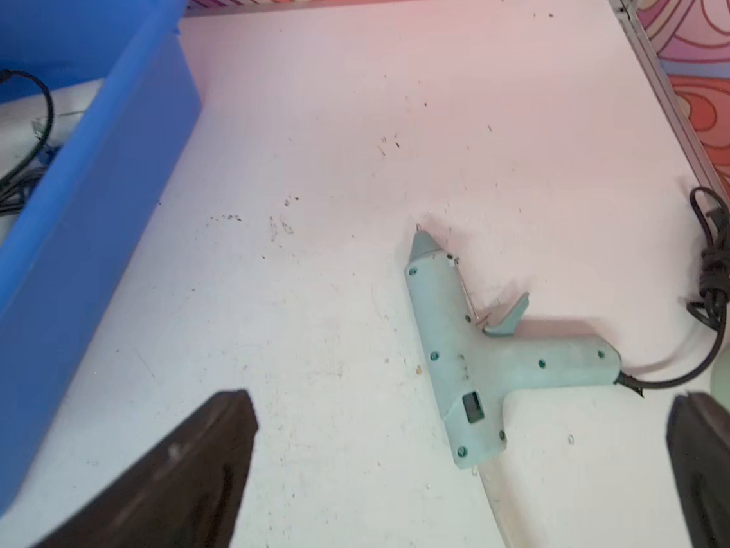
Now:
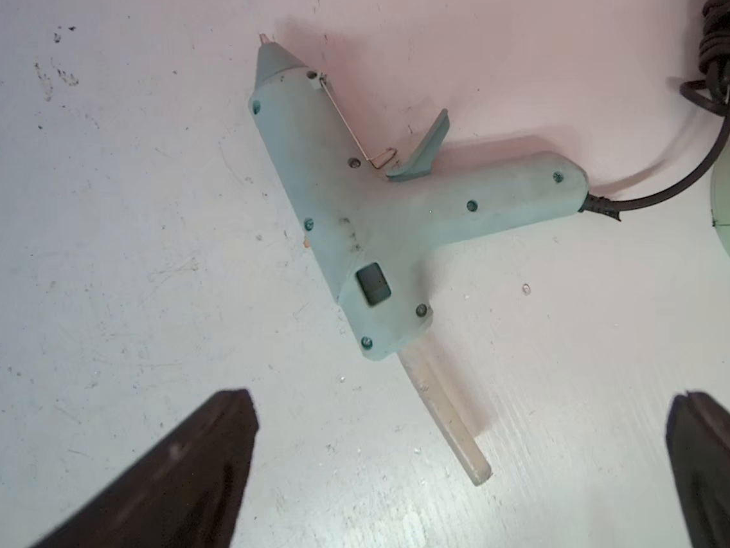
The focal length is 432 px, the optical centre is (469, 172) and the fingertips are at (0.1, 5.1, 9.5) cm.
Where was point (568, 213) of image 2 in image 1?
[606, 383]
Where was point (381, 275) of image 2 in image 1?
[477, 402]
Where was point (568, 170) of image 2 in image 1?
[608, 350]
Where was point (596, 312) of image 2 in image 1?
[623, 469]
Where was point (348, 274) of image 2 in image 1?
[458, 396]
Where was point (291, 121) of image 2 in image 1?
[435, 284]
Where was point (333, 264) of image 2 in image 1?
[449, 386]
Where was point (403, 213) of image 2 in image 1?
[496, 360]
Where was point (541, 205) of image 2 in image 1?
[588, 372]
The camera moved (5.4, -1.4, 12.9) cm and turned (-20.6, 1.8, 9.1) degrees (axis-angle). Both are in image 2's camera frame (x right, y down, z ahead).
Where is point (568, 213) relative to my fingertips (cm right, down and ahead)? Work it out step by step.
Same point in image 1: (606, 383)
Lens distortion: small
Corrected for the turn = (606, 383) rotated by (20.6, -1.8, -9.1) degrees = (596, 192)
Disparity in x = 596 − 568 = 28 px
Pixels from centre = 596 − 469 = 127 px
Depth = (focal length × move right − pixels from centre × move ahead) ÷ disparity = (432 × 5.4 − 127 × 12.9) ÷ 28 = (2332.8 − 1638.3) ÷ 28 = 694.5 ÷ 28 = 24.8 cm
Right of the camera = (x − centre x) × depth ÷ focal length = (568 − 469) × 24.8 ÷ 432 = 5.7 cm
Down from the camera = (y − centre y) × depth ÷ focal length = (213 − 172) × 24.8 ÷ 432 = 2.4 cm
From the fingertips = (right, down, depth) − fingertips = (5.7, 2.4, 24.8) − (0.1, 5.1, 9.5) = (5.6, -2.7, 15.3) cm
Would the fingertips close on that exact spot? no
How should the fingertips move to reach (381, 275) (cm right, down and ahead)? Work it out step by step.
Same point in image 1: (477, 402)
Lens distortion: small
Corrected for the turn = (477, 402) rotated by (20.6, -1.8, -9.1) degrees = (484, 226)
Disparity in x = 484 − 381 = 103 px
Pixels from centre = 484 − 469 = 15 px
Depth = (focal length × move right − pixels from centre × move ahead) ÷ disparity = (432 × 5.4 − 15 × 12.9) ÷ 103 = (2332.8 − 193.5) ÷ 103 = 2139.3 ÷ 103 = 20.8 cm
Right of the camera ≈ -4.2 cm
Down from the camera ≈ 4.6 cm
From the fingertips = (right, down, depth) − fingertips = (-4.2, 4.6, 20.8) − (0.1, 5.1, 9.5) = (-4.3, -0.5, 11.3) cm
Would the fingertips close on that exact spot? no
